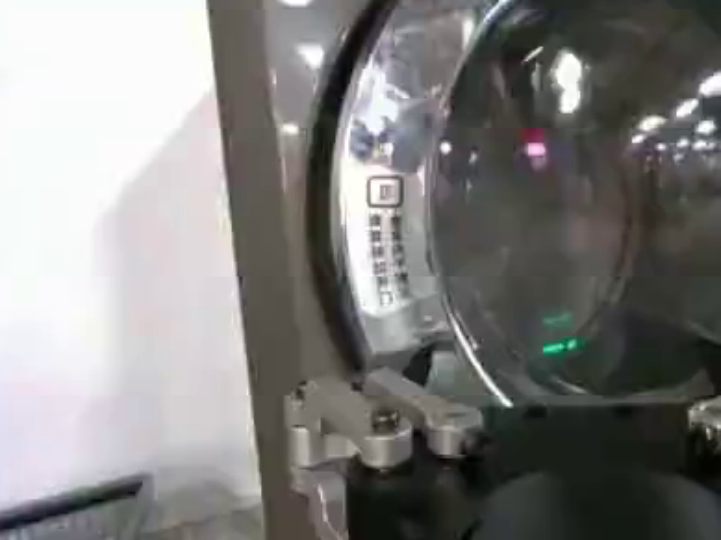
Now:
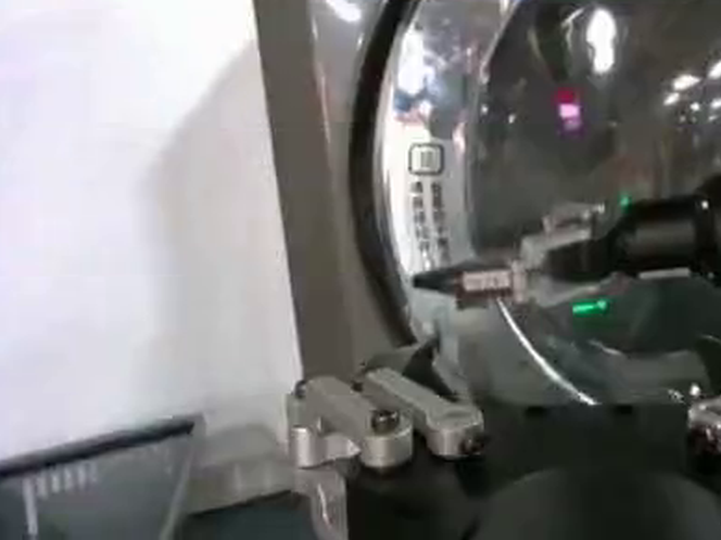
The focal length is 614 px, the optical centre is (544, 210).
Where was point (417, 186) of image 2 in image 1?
[376, 219]
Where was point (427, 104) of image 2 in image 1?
[387, 139]
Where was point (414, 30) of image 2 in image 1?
[373, 64]
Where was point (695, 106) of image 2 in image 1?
[661, 146]
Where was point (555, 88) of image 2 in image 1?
[520, 126]
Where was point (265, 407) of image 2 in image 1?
[220, 465]
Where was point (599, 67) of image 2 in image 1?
[565, 107]
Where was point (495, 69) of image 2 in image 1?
[457, 103]
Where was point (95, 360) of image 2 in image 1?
[35, 419]
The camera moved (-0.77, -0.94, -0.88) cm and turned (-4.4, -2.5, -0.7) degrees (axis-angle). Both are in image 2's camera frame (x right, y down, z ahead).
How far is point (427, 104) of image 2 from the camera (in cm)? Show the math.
Match in image 1: (387, 139)
Lens distortion: small
Corrected for the turn = (387, 139) rotated by (4.4, 2.5, 0.7) degrees = (415, 90)
Shift in y = 90 - 104 = -14 px
Pixels from centre = 90 - 210 = -120 px
Depth = (focal length * move down - pixels from centre * move ahead) / shift = (614 * (-0.94) - (-120) * (-0.88)) / (-14) = (-577.16 - 105.6) / (-14) = -682.76 / (-14) = 48.8 cm
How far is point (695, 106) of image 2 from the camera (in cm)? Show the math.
Match in image 1: (661, 146)
Lens distortion: small
Corrected for the turn = (661, 146) rotated by (4.4, 2.5, 0.7) degrees = (692, 99)
Shift in y = 99 - 106 = -7 px, too small to triangulate
Depth ~ 56.8 cm
